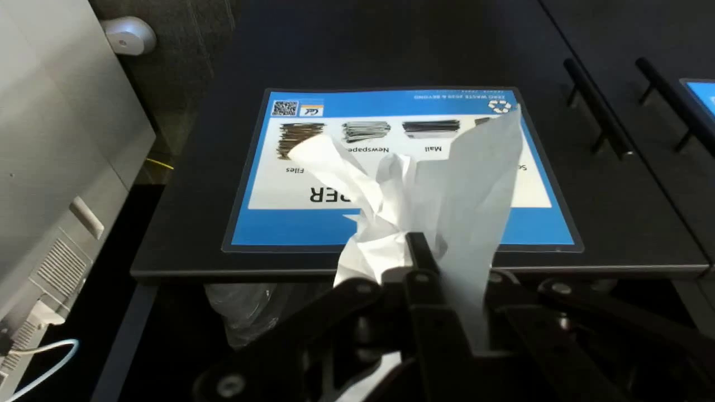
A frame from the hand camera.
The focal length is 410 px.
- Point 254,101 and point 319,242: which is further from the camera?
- Point 254,101
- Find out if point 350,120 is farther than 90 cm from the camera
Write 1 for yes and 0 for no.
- 0
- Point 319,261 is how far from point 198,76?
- 77.4 cm
